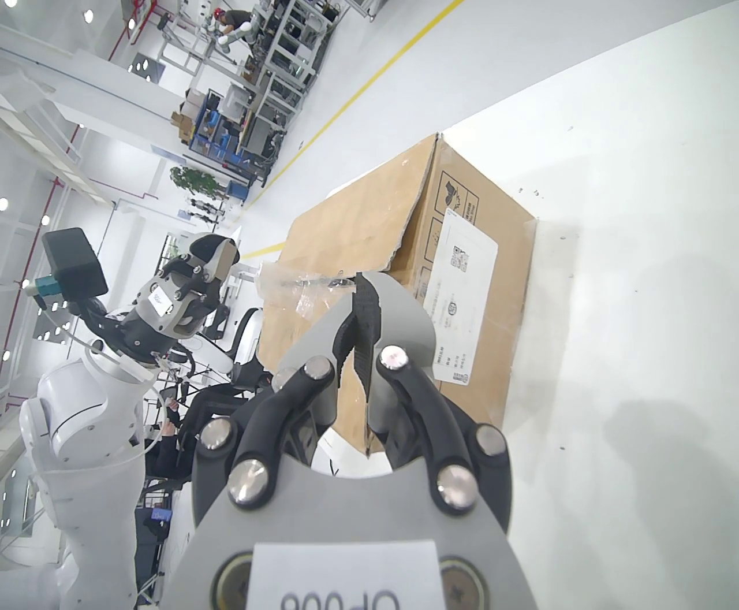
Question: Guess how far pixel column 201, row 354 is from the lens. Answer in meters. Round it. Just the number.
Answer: 2.2

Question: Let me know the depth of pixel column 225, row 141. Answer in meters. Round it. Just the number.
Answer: 5.1

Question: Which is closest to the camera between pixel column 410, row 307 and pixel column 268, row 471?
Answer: pixel column 268, row 471

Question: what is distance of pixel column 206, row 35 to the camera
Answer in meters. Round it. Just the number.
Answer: 4.0

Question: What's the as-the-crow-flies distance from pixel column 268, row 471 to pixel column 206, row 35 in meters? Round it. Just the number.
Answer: 6.2

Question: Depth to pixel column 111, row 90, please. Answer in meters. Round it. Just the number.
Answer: 4.3

